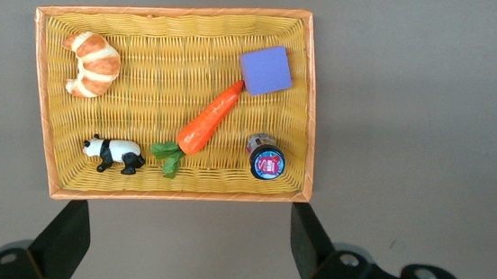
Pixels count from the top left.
> From the fingertips, how far forward (along the gripper axis) is the carrot at pixel (194, 137)?
36.1 cm more.
> I want to know the distance between the gripper fingertips and the purple block.
Roughly 35.6 cm.
